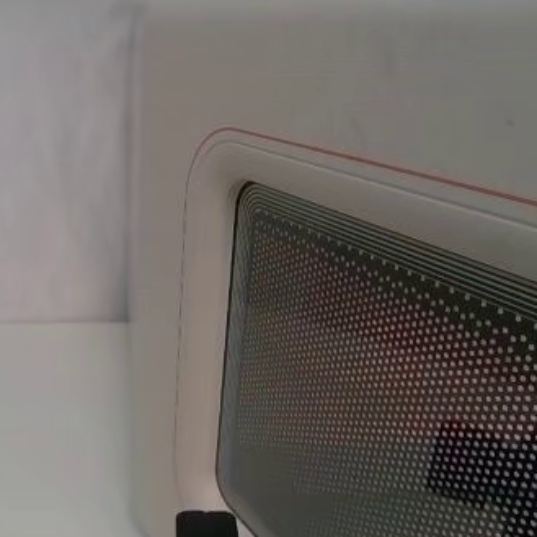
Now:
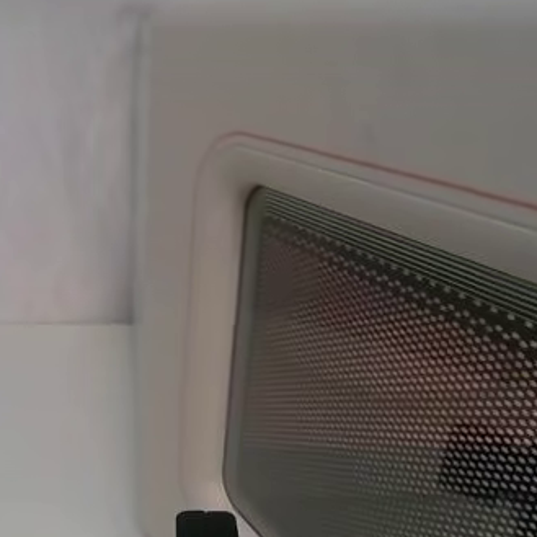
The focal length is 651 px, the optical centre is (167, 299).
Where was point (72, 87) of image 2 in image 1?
[66, 85]
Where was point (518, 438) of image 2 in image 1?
[508, 433]
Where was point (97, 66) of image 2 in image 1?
[91, 63]
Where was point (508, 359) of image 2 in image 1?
[497, 354]
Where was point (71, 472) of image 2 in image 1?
[66, 470]
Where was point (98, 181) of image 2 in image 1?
[93, 180]
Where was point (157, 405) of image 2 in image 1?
[150, 403]
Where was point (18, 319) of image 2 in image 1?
[14, 317]
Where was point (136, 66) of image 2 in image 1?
[130, 63]
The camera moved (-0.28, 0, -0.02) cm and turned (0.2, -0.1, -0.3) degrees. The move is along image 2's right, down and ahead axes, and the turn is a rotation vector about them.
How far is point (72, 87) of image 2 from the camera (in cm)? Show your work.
Same point in image 1: (66, 85)
Lens distortion: small
Corrected for the turn = (66, 85) rotated by (-0.2, 0.1, 0.3) degrees = (68, 87)
Disparity in x = 68 - 72 = -4 px, too small to triangulate
Estimated depth ≈ 50.0 cm
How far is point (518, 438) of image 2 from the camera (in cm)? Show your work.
Same point in image 1: (508, 433)
Lens distortion: small
Corrected for the turn = (508, 433) rotated by (-0.2, 0.1, 0.3) degrees = (509, 437)
Disparity in x = 509 - 518 = -9 px, too small to triangulate
Estimated depth ≈ 14.1 cm
